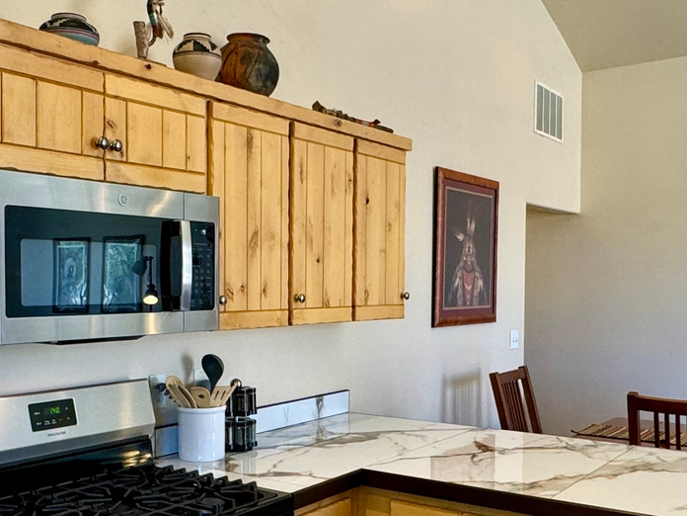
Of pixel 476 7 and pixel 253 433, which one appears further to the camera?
pixel 476 7

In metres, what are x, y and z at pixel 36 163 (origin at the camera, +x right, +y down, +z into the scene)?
(-0.75, -0.22, 1.92)

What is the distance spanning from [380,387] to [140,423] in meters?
1.55

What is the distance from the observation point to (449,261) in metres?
4.35

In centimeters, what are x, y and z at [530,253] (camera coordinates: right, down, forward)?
(138, -1, 630)

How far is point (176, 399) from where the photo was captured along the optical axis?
2.65m

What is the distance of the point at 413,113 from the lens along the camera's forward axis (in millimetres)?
4105

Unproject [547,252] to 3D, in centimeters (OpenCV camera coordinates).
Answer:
(149, -2, 623)

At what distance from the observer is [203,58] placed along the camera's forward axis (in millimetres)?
2523

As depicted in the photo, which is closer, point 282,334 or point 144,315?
point 144,315

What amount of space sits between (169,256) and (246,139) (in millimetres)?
543

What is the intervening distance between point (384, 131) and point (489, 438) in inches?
49.9

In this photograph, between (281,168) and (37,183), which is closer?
(37,183)

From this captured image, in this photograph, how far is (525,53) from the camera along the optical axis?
17.4 feet

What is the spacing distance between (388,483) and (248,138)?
1180 mm

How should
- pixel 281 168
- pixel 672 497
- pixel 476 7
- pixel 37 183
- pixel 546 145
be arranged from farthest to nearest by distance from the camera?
1. pixel 546 145
2. pixel 476 7
3. pixel 281 168
4. pixel 672 497
5. pixel 37 183

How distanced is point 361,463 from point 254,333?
70 centimetres

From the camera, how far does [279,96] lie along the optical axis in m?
3.24

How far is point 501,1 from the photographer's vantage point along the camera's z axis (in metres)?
5.00

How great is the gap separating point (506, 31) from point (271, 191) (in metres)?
2.88

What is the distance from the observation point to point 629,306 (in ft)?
19.2

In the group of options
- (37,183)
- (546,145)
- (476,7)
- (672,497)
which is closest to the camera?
(37,183)

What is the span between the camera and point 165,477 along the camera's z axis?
2.27 meters
